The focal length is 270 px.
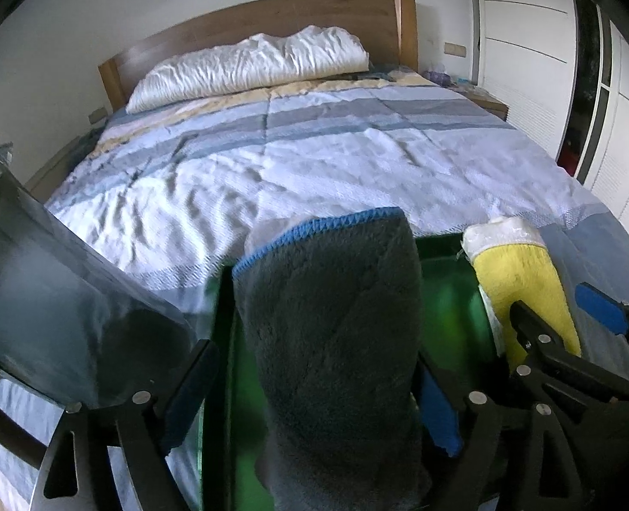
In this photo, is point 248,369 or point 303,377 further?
point 248,369

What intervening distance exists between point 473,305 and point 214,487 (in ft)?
0.821

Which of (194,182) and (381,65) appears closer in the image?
(194,182)

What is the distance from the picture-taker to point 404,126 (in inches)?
19.12

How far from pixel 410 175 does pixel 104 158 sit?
1.044 m

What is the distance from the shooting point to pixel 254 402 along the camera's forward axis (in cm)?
17.1

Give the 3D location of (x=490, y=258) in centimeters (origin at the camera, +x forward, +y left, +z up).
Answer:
(16.9, -13.2, 0.0)

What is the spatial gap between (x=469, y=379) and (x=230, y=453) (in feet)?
0.610

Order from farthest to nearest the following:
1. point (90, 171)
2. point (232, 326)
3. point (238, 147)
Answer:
point (90, 171) > point (238, 147) > point (232, 326)

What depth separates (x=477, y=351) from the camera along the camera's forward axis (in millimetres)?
175

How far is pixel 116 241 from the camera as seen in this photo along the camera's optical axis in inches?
12.87

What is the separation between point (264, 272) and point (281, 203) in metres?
0.243

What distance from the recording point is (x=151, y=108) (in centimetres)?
88.2

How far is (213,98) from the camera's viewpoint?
2.913ft

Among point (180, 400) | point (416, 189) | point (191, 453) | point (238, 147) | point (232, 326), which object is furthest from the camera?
point (238, 147)

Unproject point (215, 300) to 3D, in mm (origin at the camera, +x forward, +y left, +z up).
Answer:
(204, 80, -36)

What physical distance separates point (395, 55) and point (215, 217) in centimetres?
144.1

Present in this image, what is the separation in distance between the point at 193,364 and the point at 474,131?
0.639 metres

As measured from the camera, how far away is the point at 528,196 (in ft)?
0.983

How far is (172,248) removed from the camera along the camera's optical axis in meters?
0.291

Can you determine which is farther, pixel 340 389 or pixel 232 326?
pixel 232 326

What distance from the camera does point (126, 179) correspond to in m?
0.509

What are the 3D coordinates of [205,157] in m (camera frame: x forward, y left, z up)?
(0.479, 0.216, 0.201)
